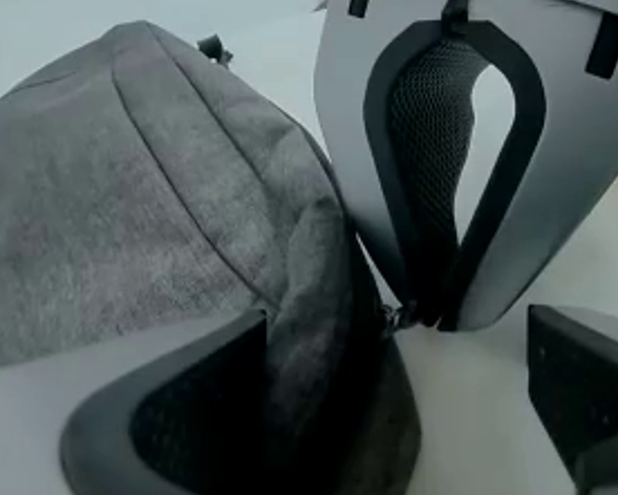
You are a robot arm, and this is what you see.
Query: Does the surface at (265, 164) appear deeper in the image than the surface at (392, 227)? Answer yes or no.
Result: yes
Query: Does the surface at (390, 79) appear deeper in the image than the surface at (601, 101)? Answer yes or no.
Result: yes
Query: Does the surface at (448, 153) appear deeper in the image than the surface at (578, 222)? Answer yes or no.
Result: yes
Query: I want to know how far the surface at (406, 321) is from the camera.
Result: 12.3 centimeters
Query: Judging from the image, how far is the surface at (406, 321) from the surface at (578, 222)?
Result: 6.9 centimeters
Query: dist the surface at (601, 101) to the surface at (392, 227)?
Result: 7.5 centimeters
